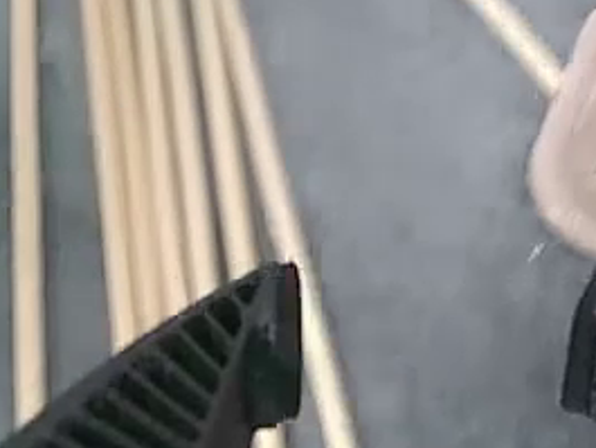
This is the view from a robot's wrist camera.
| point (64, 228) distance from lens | 240 millimetres. |
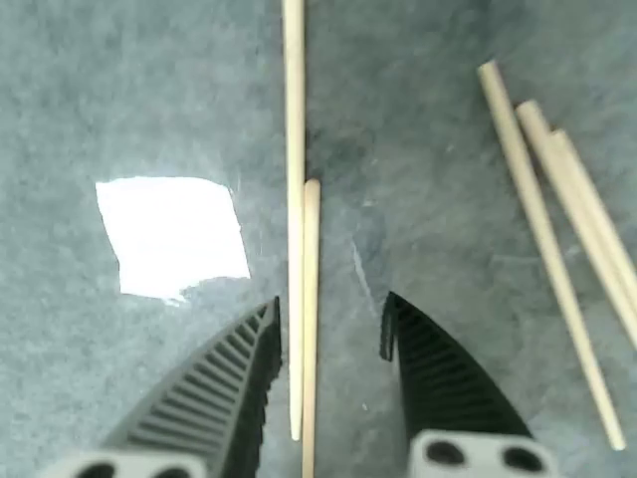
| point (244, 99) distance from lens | 136 millimetres. |
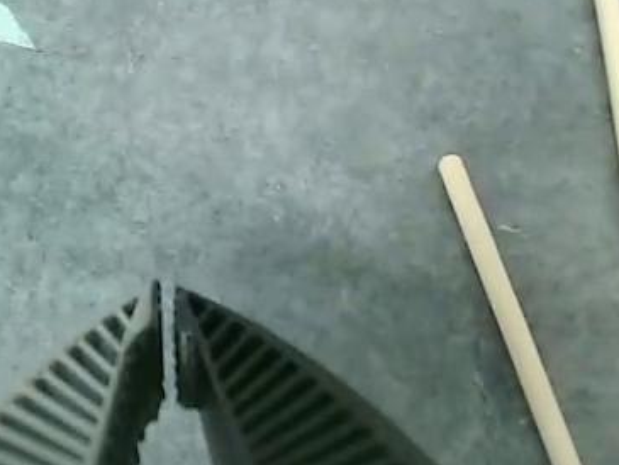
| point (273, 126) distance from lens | 161 millimetres. |
